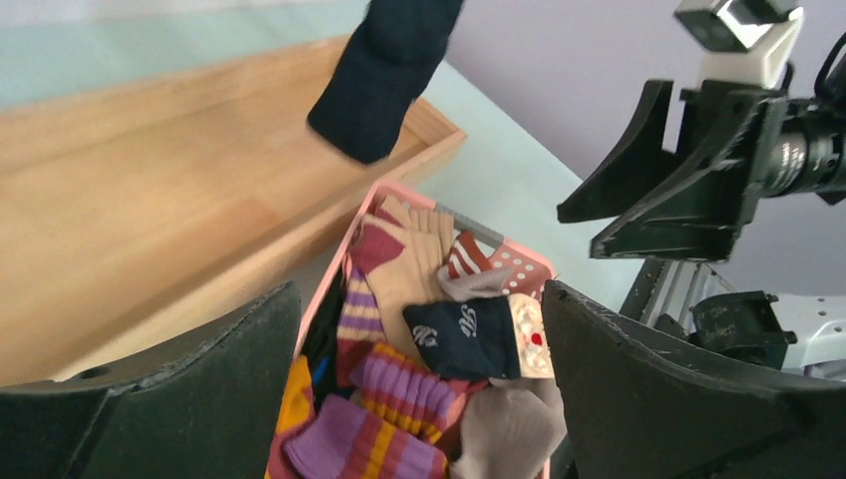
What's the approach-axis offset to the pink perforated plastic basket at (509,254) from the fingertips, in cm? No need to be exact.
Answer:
19 cm.
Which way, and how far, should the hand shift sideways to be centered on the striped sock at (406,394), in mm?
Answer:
Left 12 mm.
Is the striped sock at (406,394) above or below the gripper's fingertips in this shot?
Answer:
Below.
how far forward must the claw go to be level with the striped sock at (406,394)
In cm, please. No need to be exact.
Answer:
3 cm.
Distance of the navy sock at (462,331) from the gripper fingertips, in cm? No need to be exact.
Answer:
22 cm.
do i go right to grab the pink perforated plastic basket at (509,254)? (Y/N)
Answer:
Y.
